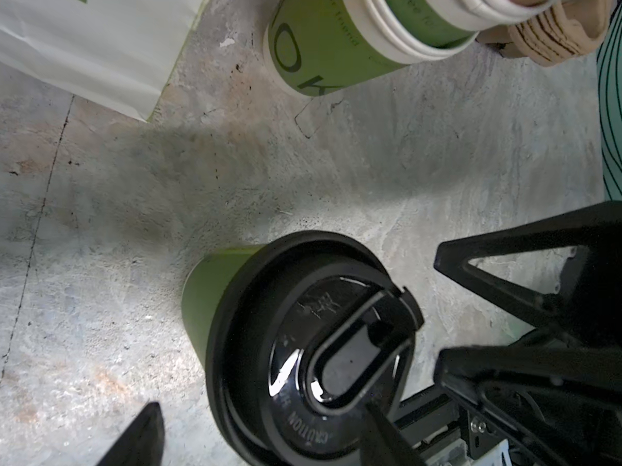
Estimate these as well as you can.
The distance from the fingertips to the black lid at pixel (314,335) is 32 millimeters.
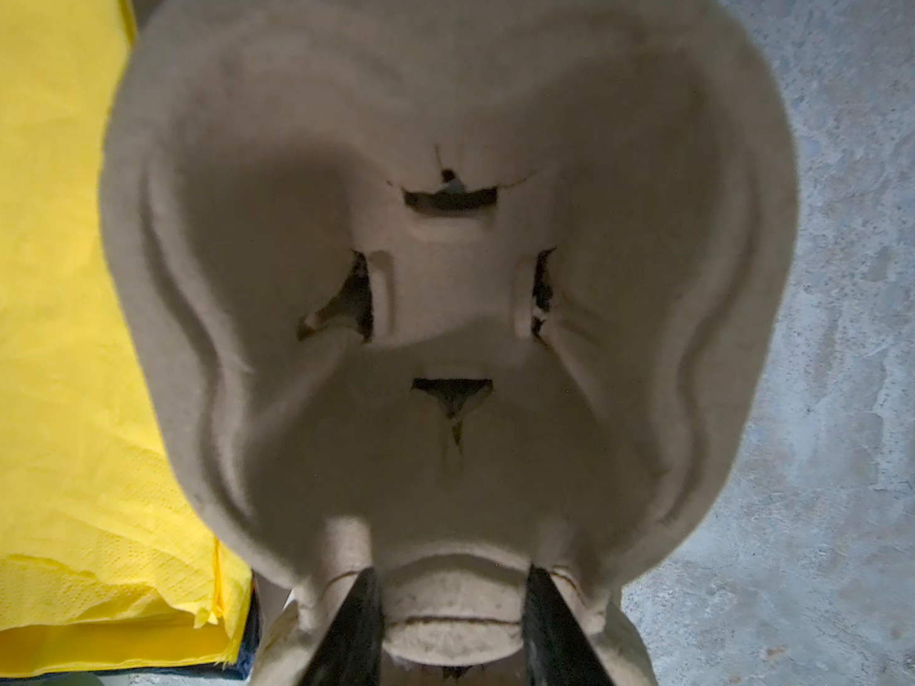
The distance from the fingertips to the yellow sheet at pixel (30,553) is 169 millimeters.
